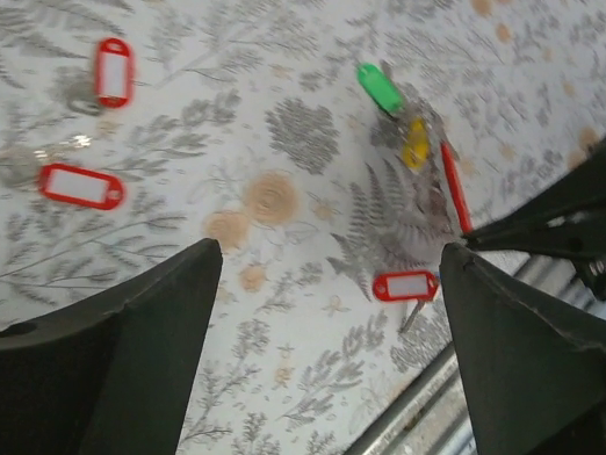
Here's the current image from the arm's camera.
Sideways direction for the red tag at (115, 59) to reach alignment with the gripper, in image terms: right.
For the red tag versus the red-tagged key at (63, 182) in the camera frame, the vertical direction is up.
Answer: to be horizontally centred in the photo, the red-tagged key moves right.
